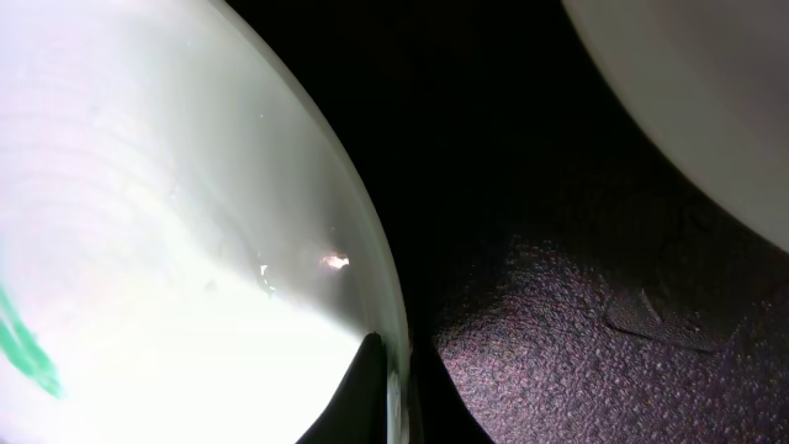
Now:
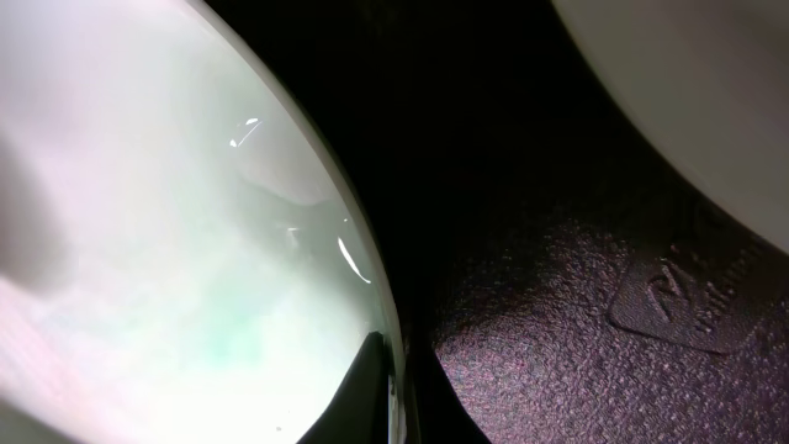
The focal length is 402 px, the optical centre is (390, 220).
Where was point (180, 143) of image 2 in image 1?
[84, 220]
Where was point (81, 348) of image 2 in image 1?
[18, 411]
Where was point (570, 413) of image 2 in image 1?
moved
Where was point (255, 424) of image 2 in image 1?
out of view
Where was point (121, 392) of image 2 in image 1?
out of view
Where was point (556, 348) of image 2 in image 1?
moved
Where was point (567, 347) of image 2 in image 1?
moved
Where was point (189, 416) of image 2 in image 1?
out of view
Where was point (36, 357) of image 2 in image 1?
out of view
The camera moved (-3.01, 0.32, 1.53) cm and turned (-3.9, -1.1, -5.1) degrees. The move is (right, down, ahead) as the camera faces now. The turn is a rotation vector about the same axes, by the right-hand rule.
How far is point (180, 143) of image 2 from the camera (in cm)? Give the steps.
In image 1: (84, 220)
Lens distortion: small
With the camera's turn undone = (84, 220) rotated by (3.9, 1.1, 5.1) degrees = (97, 166)
Shift in x = 97 - 180 = -83 px
Pixels from centre = 97 - 390 = -293 px
Depth = (focal length × move right - pixels from centre × move ahead) / shift = (402 × (-3.01) - (-293) × 1.53) / (-83) = (-1210.02 - (-448.29)) / (-83) = -761.73 / (-83) = 9.2 cm
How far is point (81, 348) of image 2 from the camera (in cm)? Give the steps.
In image 1: (18, 411)
Lens distortion: small
With the camera's turn undone = (18, 411) rotated by (3.9, 1.1, 5.1) degrees = (28, 344)
Shift in x = 28 - 81 = -53 px
Pixels from centre = 28 - 390 = -362 px
Depth = (focal length × move right - pixels from centre × move ahead) / shift = (402 × (-3.01) - (-362) × 1.53) / (-53) = (-1210.02 - (-553.86)) / (-53) = -656.16 / (-53) = 12.4 cm
